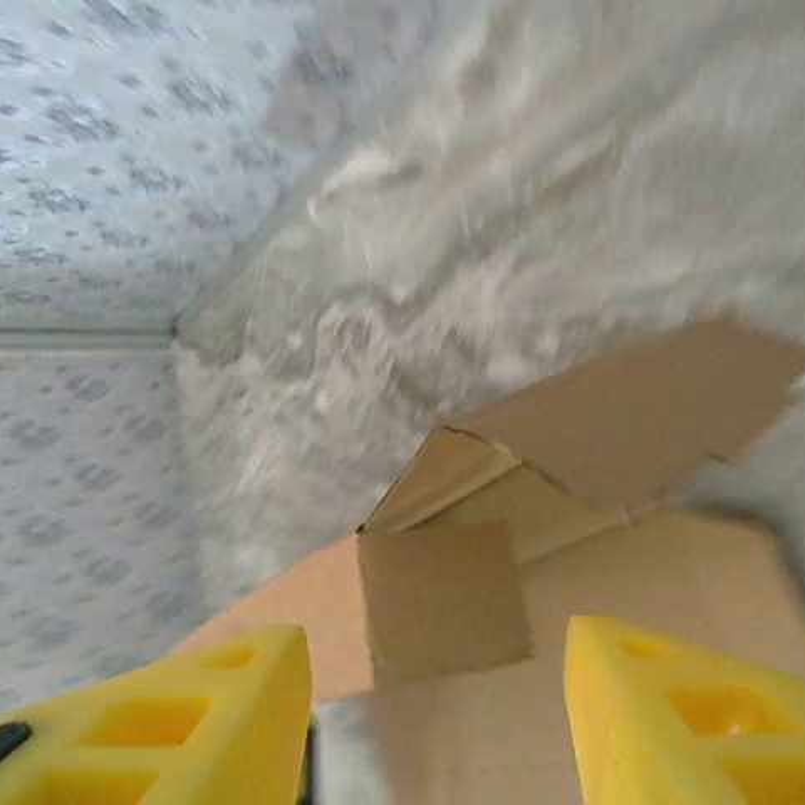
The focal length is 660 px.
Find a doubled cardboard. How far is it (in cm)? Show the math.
Pixel: (415, 604)
Edge pixels: (333, 546), (363, 692)
Span in pixels = sqrt((363 - 333)^2 + (692 - 546)^2) = 149 px
Actual span ≈ 4.5 cm
Distance from the camera = focal length * actual span / span in pixels = 660 * 4.5 / 149 = 19.9 cm
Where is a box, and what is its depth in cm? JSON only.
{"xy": [574, 460], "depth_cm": 17.1}
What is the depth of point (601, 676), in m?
0.08
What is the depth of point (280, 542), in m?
0.62
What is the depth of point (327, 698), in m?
0.20
